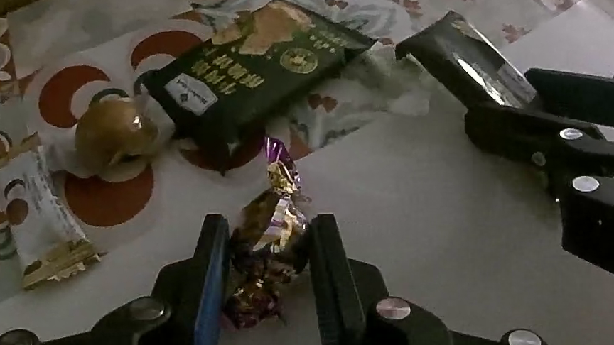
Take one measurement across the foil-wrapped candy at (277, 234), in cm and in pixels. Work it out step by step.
True size: about 1.8 cm
Endpoints: (234, 230), (302, 237)
Size in the image = sqrt((302 - 234)^2 + (237 - 230)^2) = 68 px
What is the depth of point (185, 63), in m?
0.162
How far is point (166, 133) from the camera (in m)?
0.154
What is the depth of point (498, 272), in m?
0.122
